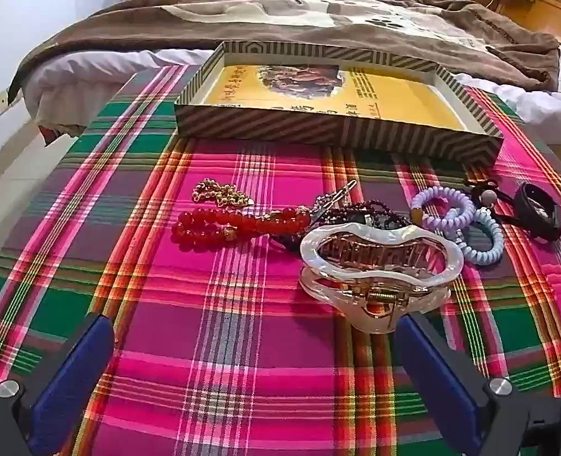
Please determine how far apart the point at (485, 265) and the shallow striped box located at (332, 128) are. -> Approximately 169 mm.
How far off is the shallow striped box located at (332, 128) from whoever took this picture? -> Looks like 284 mm.
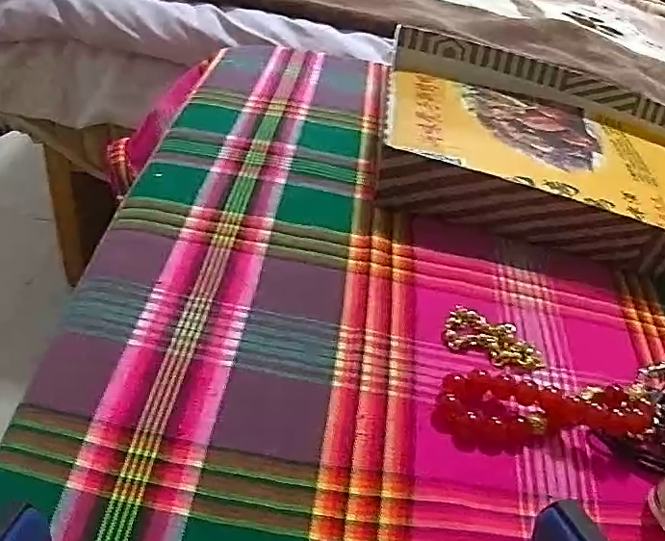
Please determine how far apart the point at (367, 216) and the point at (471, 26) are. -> Approximately 603 mm.
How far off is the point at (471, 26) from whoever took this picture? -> Looks like 771 mm.
